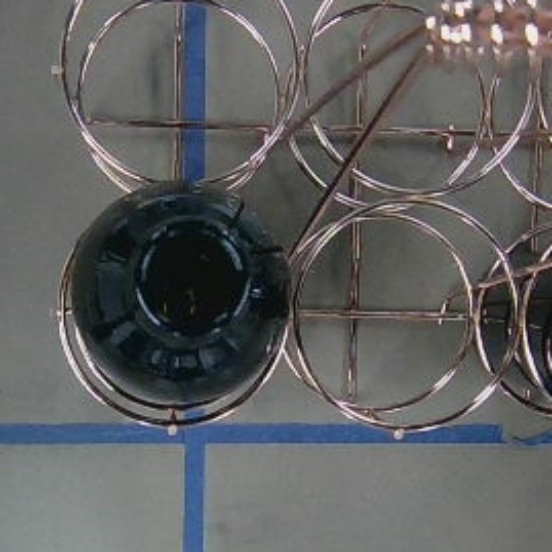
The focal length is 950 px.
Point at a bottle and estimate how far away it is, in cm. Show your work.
Location: (179, 273)
Opposite edges: (131, 193), (230, 391)
Size in the image = √((230 - 131)² + (391 - 193)²) = 221 px
Real size ≈ 7.1 cm
Depth = focal length · real size / size in the image = 950 · 7.1 / 221 = 30.5 cm
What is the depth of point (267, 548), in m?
0.477
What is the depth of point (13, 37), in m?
0.449
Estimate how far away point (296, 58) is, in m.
0.415
